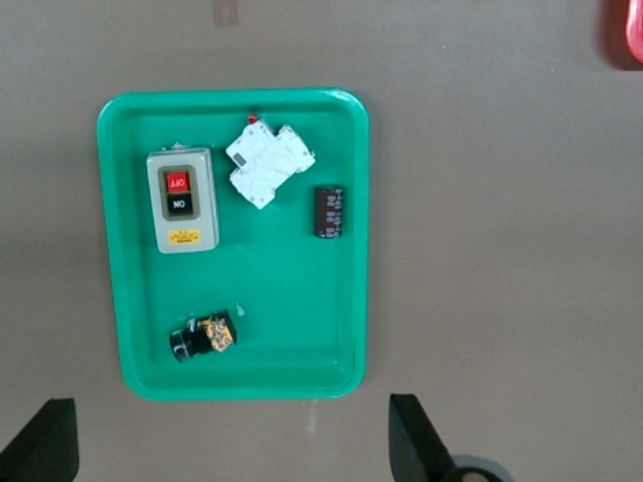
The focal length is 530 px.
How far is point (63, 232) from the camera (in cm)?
56.4
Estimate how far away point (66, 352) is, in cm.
60.1
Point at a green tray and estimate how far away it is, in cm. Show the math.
Position in the image: (299, 283)
Endpoints: (232, 90), (237, 397)
Size in pixels = sqrt((237 - 232)**2 + (397 - 90)**2) = 307 px
Actual size ~ 32.8 cm
Depth = focal length * actual size / size in pixels = 530 * 32.8 / 307 = 56.6 cm
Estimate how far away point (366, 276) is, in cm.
54.2
